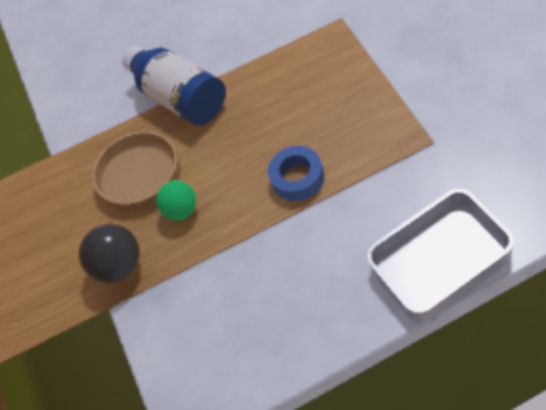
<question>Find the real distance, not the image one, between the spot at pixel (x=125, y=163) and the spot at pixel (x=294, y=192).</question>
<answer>around 20 cm</answer>
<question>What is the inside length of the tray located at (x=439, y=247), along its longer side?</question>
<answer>around 11 cm</answer>
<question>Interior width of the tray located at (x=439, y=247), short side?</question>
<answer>around 8 cm</answer>
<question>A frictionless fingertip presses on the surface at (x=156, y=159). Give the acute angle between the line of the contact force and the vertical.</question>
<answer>around 0°</answer>
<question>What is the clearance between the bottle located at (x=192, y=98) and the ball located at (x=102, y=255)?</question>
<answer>around 14 cm</answer>
